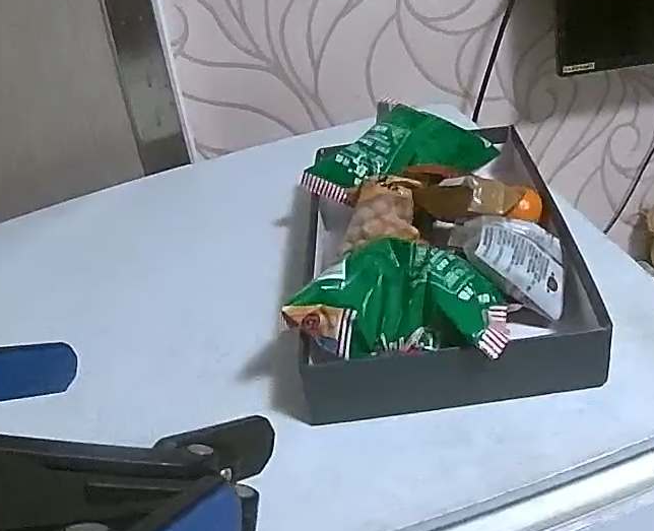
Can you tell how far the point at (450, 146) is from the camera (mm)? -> 568 mm
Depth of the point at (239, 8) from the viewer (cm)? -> 83 cm
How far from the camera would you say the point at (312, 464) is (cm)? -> 39 cm
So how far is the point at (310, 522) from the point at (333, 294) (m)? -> 0.12 m
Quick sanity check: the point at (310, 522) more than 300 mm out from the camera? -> yes
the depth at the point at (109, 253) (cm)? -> 65 cm
